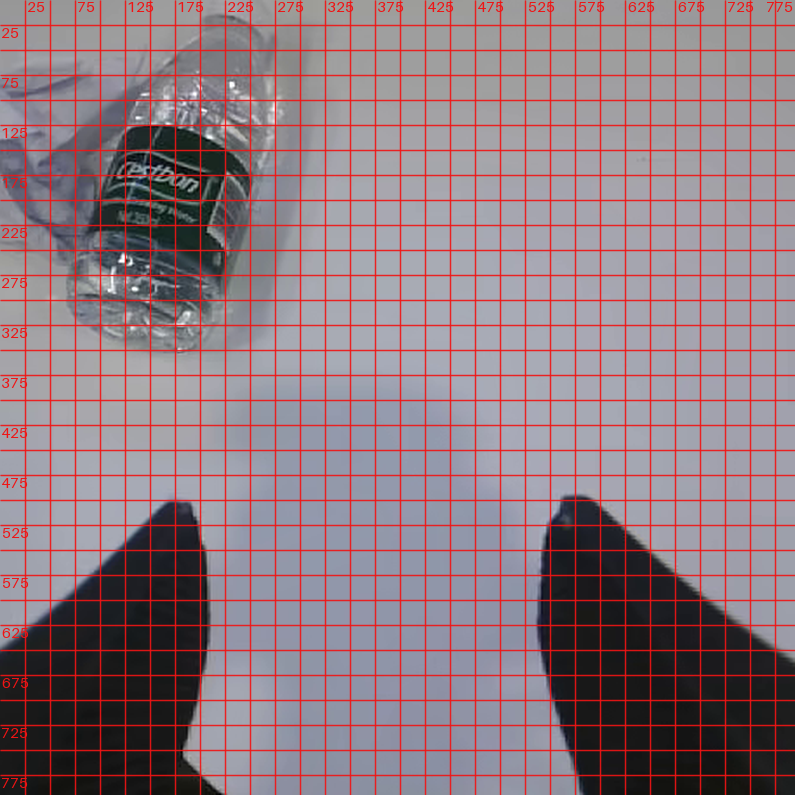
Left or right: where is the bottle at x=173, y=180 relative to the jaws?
left
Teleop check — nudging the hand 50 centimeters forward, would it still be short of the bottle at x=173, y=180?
nope
